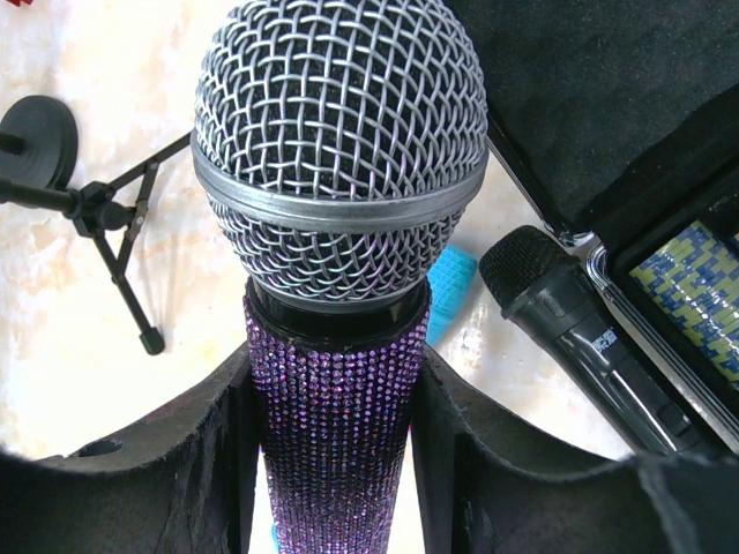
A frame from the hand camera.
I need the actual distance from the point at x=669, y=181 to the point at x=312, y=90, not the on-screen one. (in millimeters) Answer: It comes to 231 mm.
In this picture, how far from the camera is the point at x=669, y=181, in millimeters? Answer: Approximately 239 mm.
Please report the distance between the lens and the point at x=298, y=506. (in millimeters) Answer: About 125 mm from the camera.
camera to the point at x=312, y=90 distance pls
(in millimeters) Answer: The point at x=312, y=90 sits about 64 mm away.
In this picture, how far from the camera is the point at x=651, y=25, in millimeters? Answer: Estimated at 191 mm.
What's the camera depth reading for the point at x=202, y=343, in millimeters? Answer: Maybe 391 mm.
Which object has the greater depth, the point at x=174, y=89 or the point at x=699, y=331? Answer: The more distant is the point at x=174, y=89.
